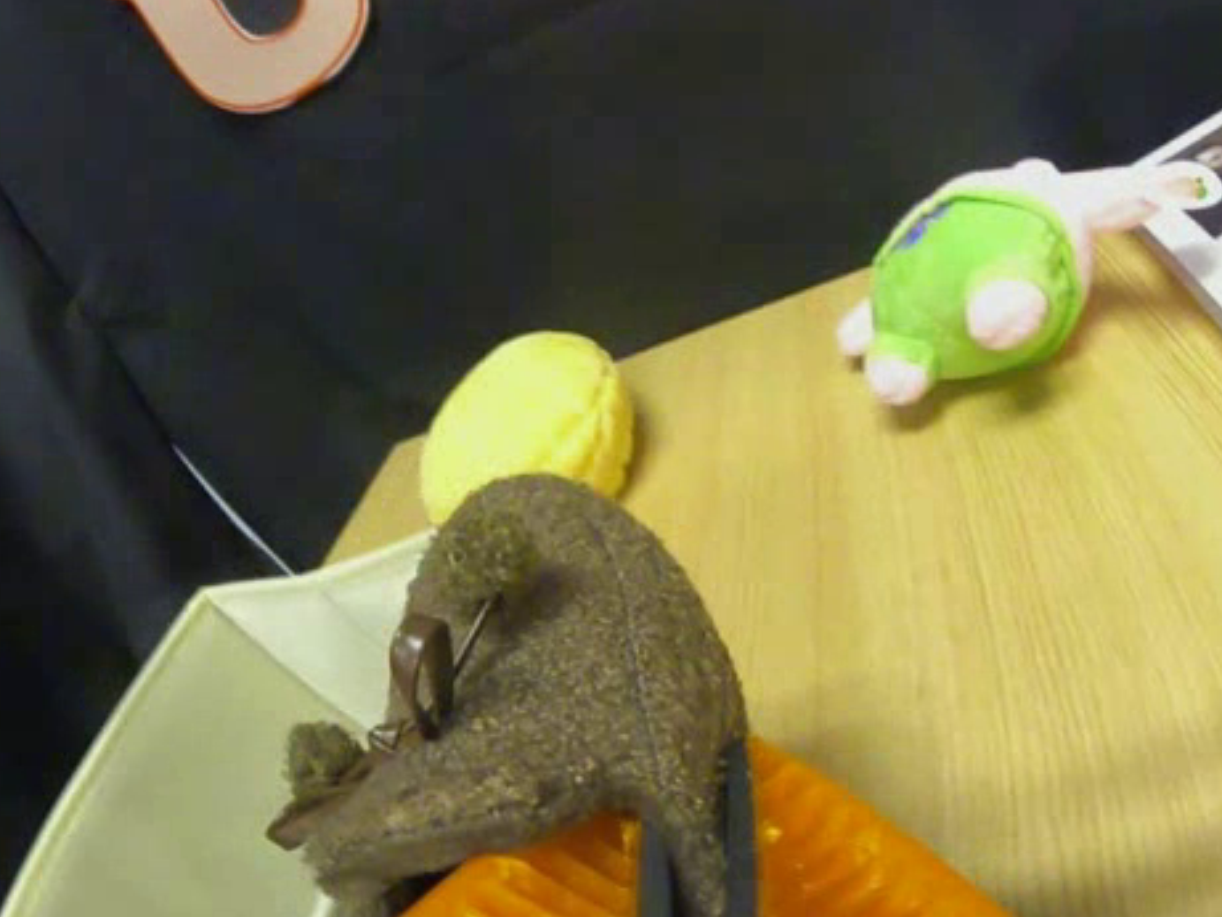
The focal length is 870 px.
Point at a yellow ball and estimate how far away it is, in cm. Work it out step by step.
Pixel: (528, 417)
Endpoints: (423, 438), (635, 405)
Apparent size = sqrt((635 - 423)^2 + (438 - 405)^2) = 215 px
Actual size ≈ 14.2 cm
Depth = focal length * actual size / apparent size = 870 * 14.2 / 215 = 57.5 cm
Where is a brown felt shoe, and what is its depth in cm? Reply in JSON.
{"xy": [547, 695], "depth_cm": 13.2}
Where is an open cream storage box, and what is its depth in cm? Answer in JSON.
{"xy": [176, 828], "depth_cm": 28.2}
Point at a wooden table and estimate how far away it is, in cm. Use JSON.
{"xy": [1157, 563], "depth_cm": 33.1}
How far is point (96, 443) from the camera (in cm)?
78.9
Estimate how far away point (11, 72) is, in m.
0.726
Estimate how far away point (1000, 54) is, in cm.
64.9
